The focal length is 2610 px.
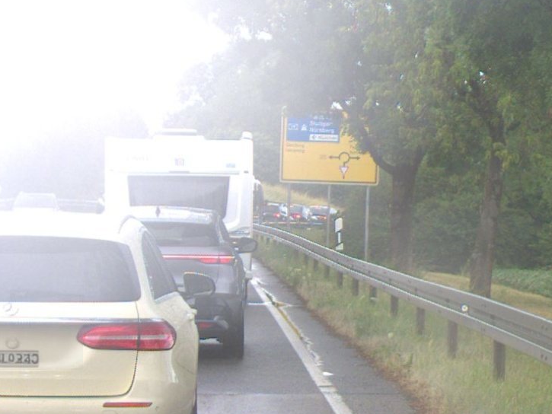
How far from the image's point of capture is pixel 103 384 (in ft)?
42.2

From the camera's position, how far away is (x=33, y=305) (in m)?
12.8

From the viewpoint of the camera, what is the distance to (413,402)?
20.3 meters

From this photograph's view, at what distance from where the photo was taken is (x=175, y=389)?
12859 millimetres

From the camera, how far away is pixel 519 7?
30416mm

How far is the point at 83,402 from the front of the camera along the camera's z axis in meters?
12.8

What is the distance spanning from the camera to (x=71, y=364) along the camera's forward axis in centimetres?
1274
